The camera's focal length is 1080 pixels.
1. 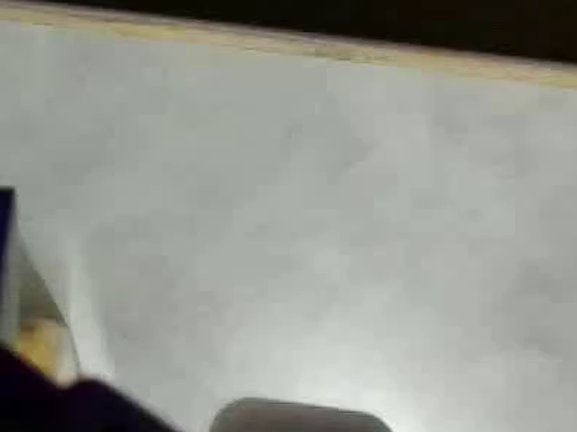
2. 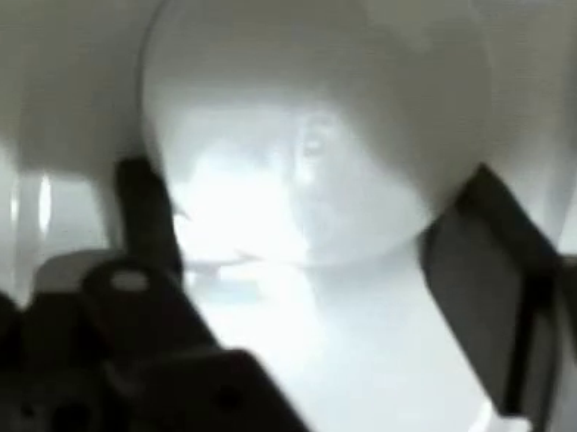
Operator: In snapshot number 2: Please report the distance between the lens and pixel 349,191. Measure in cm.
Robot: Along the camera's viewing axis, pixel 349,191 is 18.5 centimeters out.
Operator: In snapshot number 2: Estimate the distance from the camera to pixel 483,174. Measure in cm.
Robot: In camera coordinates, pixel 483,174 has a depth of 16.6 centimeters.
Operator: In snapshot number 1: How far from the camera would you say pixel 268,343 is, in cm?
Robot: The z-distance from the camera to pixel 268,343 is 62.3 centimeters.
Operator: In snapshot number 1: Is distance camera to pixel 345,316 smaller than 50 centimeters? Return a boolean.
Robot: false
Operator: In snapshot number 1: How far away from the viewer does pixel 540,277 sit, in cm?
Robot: Judging by eye, pixel 540,277 is 62.9 centimeters from the camera.
